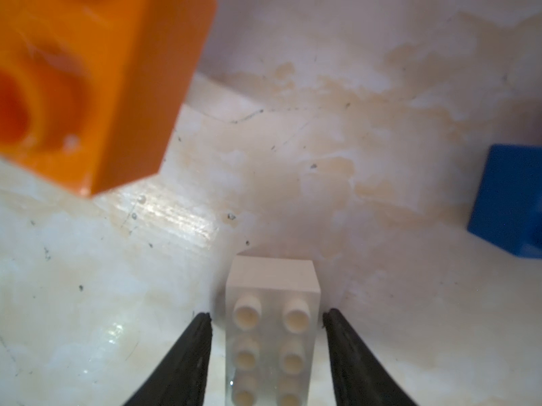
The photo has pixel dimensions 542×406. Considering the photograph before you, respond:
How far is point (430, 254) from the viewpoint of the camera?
0.10m

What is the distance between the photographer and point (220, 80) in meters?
0.08

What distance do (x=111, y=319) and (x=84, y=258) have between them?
0.03 metres

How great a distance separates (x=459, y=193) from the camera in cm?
8.8

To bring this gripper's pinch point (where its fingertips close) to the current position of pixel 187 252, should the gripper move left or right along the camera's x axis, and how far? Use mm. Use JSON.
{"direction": "left", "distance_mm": 34}

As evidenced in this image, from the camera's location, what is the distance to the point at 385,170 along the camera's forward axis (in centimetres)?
8.7

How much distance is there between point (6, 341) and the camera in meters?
0.11

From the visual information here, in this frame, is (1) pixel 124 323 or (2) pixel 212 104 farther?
(1) pixel 124 323

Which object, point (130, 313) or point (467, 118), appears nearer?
point (467, 118)

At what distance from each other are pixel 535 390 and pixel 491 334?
0.04 meters

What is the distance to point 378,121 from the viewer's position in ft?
0.27

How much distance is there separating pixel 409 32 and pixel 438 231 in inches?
2.74

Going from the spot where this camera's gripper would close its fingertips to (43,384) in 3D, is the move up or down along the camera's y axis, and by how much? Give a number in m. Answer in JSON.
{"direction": "down", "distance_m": 0.036}

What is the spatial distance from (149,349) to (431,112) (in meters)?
0.15

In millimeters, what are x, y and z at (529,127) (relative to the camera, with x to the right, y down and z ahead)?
(93, -25, 83)

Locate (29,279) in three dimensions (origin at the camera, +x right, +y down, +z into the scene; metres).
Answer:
(-0.106, 0.032, 0.100)

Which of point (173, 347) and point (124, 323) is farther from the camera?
point (124, 323)

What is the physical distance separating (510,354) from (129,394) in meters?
0.18

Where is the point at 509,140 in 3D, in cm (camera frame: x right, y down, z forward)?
(8.7, -2.1, 8.4)

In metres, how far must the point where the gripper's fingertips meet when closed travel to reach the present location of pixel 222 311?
0.02

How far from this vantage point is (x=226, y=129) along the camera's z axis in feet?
0.28

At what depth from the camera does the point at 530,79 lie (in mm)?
79

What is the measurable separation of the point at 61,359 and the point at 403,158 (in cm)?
17.4

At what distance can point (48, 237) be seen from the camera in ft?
0.31

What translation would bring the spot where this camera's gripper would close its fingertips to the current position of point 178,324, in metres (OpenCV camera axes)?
(-0.041, 0.003, 0.007)
